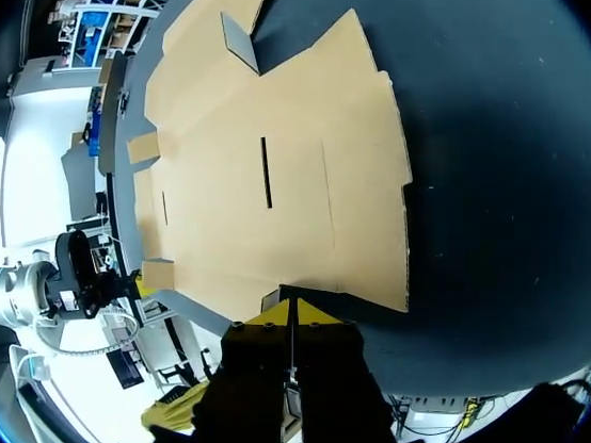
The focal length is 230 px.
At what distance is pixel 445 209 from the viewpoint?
7.8 centimetres

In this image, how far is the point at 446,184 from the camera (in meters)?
0.076

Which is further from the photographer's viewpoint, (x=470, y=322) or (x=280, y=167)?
(x=280, y=167)

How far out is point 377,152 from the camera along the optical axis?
89mm

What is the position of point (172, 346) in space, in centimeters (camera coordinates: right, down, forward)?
(-200.2, 203.3, 283.5)

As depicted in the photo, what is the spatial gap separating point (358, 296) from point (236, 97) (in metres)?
0.154

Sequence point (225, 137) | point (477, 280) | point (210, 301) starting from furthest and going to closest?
point (210, 301) > point (225, 137) > point (477, 280)

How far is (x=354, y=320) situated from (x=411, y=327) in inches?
1.25

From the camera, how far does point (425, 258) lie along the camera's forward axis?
85 mm

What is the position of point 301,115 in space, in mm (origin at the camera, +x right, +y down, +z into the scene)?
(3, -57, 112)

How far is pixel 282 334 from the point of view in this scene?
7.5 centimetres

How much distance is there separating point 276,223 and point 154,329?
373.1 centimetres

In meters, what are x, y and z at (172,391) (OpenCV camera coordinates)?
(-1.202, 1.658, 1.469)

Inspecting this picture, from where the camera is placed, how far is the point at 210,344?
6.892 feet

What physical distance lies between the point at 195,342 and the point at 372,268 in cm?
308.5

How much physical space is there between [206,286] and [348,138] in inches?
7.22

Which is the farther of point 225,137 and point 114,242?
point 114,242

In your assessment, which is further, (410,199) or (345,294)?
(345,294)

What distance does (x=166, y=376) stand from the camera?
160.4 centimetres

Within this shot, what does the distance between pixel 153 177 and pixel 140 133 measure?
0.137m

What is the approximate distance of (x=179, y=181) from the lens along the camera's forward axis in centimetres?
21.5

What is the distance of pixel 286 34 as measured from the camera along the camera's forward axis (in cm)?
11.0

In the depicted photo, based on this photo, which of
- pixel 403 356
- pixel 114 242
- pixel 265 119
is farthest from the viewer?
pixel 114 242
